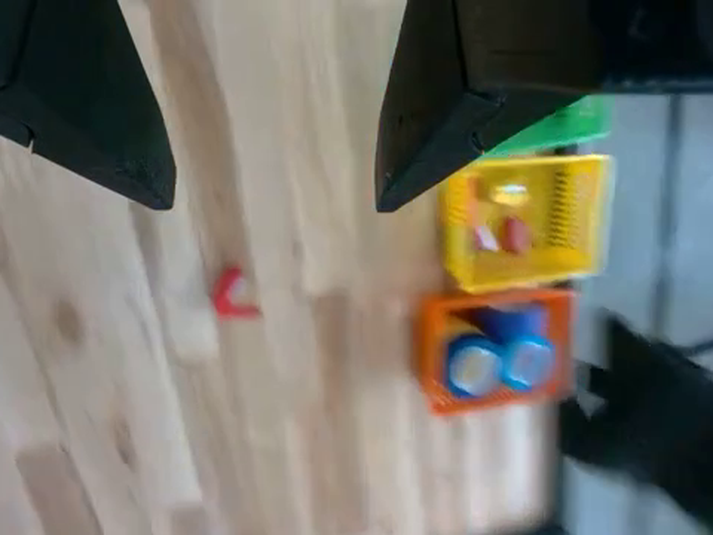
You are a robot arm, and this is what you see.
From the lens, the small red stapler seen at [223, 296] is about 38.7 centimeters away.
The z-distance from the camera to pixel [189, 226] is 37.8 centimeters.
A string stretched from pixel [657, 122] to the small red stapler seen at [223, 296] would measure 180.6 centimeters.
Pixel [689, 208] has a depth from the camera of 186.9 centimeters.
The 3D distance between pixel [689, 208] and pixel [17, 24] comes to 222.0 centimeters.
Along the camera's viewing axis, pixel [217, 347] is 41.1 centimeters out.
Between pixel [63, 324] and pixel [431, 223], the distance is 33.1 centimeters.
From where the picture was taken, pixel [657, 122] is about 170.5 centimeters away.
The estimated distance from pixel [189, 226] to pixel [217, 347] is 10.8 centimeters.
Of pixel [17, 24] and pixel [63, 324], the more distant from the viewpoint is pixel [63, 324].
